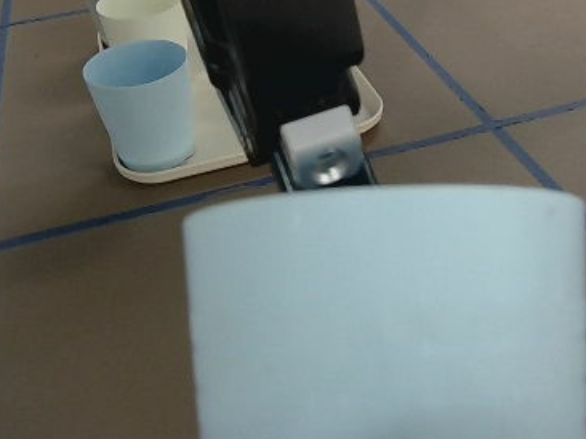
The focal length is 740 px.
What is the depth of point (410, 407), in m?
0.13
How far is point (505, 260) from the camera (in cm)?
13.2
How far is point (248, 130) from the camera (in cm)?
20.8
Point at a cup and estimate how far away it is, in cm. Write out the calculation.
Pixel: (140, 95)
Edge pixels: (132, 42), (148, 171)
Span in the image = √((148 - 132)² + (171 - 42)²) = 130 px
Physical span ≈ 10.0 cm
Distance = focal length · physical span / span in the image = 740 · 10.0 / 130 = 56.9 cm
